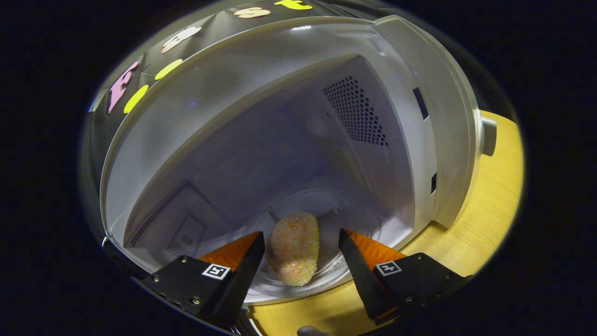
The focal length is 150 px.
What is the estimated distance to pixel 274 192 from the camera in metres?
0.302

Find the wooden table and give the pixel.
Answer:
(494,196)

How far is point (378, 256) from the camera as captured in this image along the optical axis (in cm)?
8.0

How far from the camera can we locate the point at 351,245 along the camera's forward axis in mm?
107

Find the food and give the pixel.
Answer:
[294, 254]

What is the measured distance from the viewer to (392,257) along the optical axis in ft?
0.248

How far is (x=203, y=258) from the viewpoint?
0.075 m

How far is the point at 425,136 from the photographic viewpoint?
0.067 m

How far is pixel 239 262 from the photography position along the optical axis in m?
0.081

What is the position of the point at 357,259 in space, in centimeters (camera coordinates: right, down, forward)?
(4.3, 7.4, 8.7)

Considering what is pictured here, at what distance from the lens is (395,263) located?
6.2 centimetres
